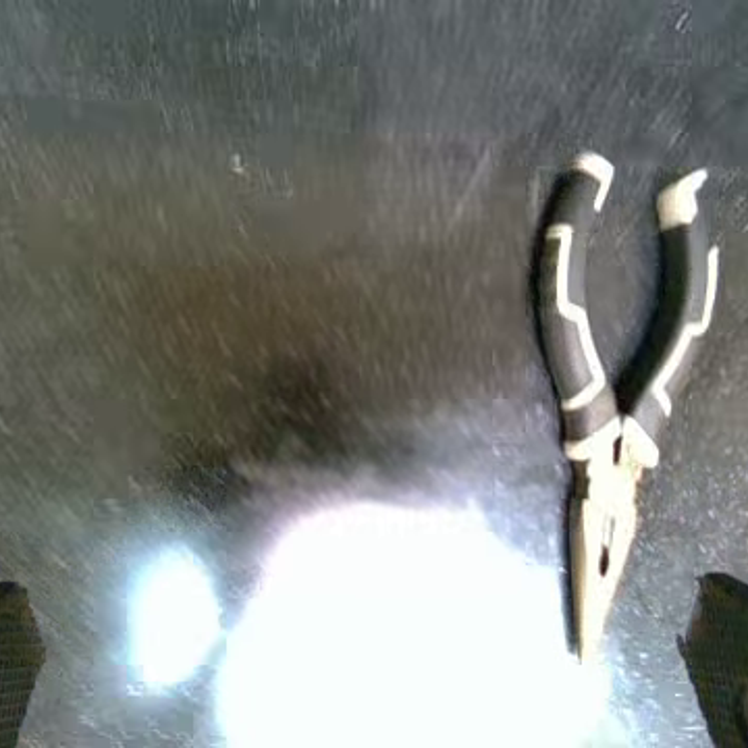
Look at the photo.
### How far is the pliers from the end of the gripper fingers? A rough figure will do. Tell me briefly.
Around 15 centimeters to the pliers.

